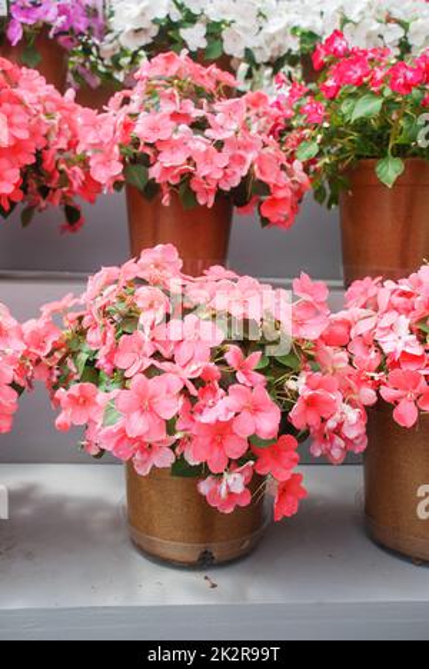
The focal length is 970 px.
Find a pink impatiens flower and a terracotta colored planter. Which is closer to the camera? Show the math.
Pink impatiens flower: at (149, 405), depth ≈ 66.3 cm
Terracotta colored planter: at (189, 522), depth ≈ 73.6 cm
Comparison: 66.3 < 73.6
Closer: pink impatiens flower
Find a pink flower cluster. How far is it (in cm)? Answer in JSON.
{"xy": [189, 375], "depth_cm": 67.0}
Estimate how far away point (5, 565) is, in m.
0.760
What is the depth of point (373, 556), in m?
0.789
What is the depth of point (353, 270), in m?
0.986
